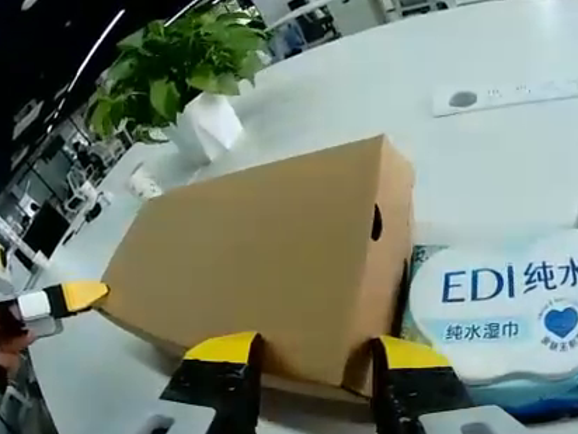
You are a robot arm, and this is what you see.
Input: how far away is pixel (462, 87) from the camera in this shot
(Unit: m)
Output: Roughly 0.327 m.
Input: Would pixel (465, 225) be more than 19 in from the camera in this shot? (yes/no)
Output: no
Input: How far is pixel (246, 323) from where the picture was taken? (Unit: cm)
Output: I'd estimate 13.3 cm.
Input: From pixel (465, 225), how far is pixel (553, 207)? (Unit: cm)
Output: They're about 8.0 cm apart.
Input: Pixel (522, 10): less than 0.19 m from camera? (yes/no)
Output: no
